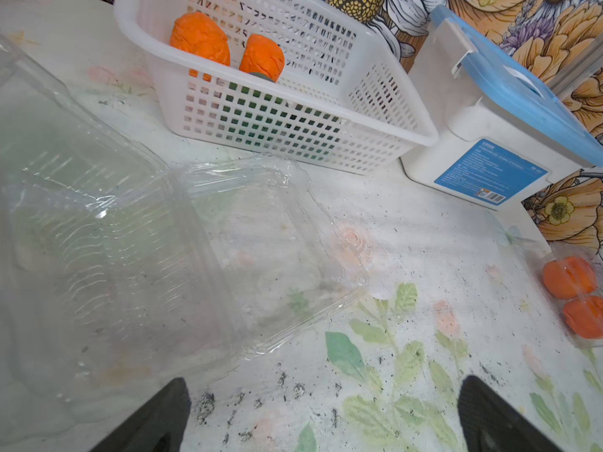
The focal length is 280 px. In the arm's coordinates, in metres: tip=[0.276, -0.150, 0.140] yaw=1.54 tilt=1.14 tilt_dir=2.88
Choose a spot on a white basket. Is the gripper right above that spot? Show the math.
White basket: pixel (343, 115)
Where the gripper would land: (241, 422)
Error right in the picture ≈ 0.039 m
Error up in the picture ≈ 0.248 m
Picture right, in the arm's axes = (cos(yaw), sin(yaw)) = (cos(1.54), sin(1.54)) = (0.031, 1.000)
Picture up, in the arm's axes = (-sin(yaw), cos(yaw)) = (-1.000, 0.031)
Move = error right × picture right + error up × picture up = 0.039 × (0.031, 1.000) + 0.248 × (-1.000, 0.031) = (-0.247, 0.047) m
Target = tip + move = (0.276, -0.150) + (-0.247, 0.047) = (0.029, -0.103) m
Length of the move = √((-0.247)² + 0.047²) = 0.251 m
Lined up (within 0.02 m)? 0.251 ≥ 0.02, so no
